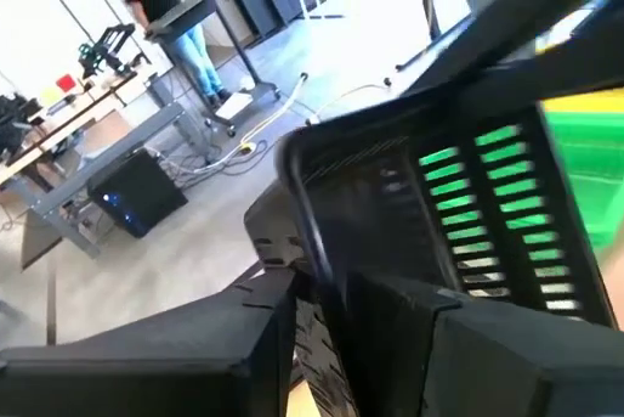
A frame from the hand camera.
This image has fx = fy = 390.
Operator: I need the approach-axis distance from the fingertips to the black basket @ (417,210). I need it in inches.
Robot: Around 2.9 in forward.
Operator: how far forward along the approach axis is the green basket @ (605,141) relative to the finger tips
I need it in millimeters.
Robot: 203 mm from the fingertips.
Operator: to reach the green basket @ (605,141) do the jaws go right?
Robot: Yes.
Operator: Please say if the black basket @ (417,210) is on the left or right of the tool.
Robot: Right.
